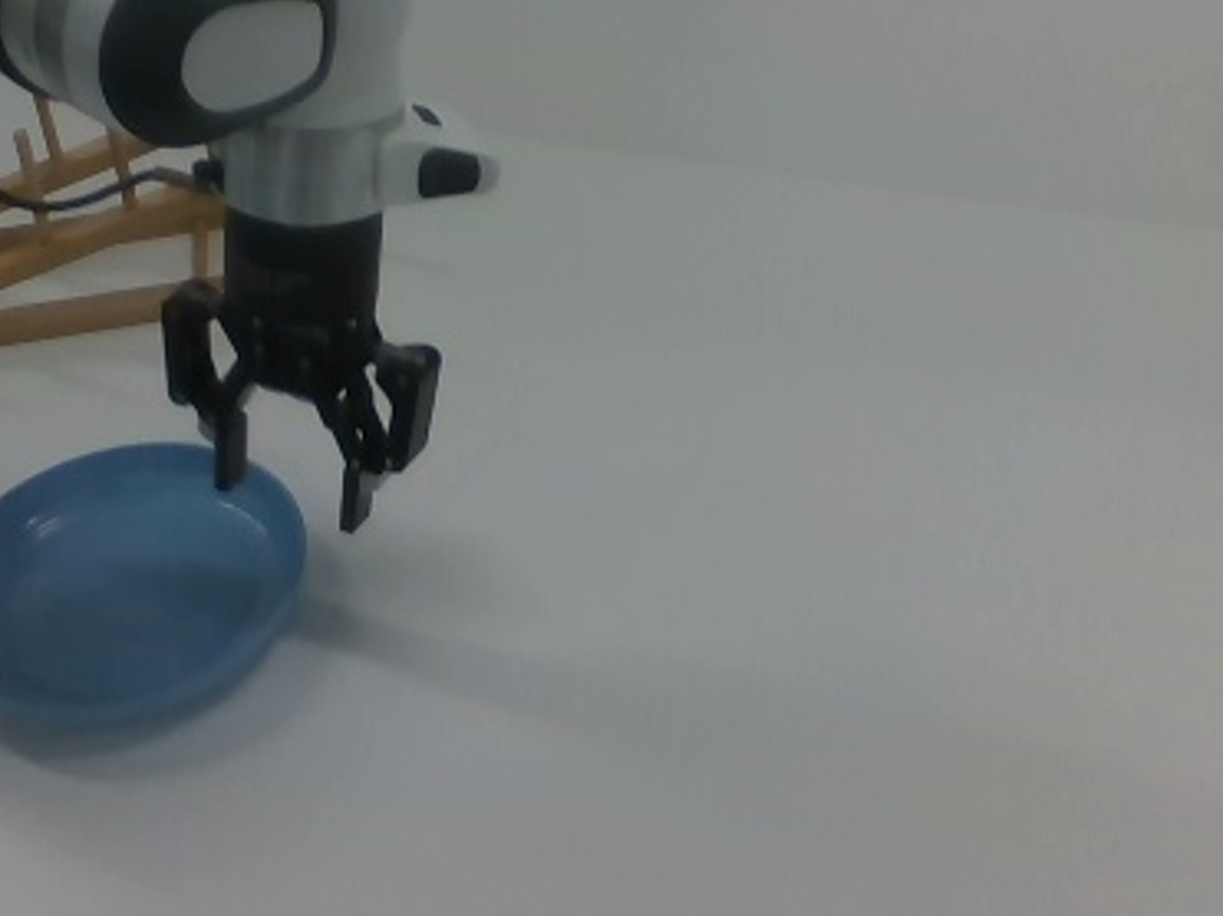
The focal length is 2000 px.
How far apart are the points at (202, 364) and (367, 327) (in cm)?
10.9
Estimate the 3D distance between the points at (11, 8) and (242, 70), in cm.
10.1
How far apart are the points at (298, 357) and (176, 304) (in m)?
0.072
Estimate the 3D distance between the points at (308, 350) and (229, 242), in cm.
6.6
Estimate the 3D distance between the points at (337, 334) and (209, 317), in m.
0.076
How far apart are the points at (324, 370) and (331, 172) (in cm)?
11.3
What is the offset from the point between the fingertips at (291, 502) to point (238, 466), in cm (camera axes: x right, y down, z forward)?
-2.8, -1.6, 1.4
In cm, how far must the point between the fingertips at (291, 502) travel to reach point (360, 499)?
4.7
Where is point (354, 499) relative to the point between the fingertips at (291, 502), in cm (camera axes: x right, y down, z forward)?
3.2, -0.6, -3.4
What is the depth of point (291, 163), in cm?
87.8
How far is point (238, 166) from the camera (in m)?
0.890
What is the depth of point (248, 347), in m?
0.956
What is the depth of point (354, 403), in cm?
96.7
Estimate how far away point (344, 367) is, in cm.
94.5
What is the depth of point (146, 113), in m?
0.796
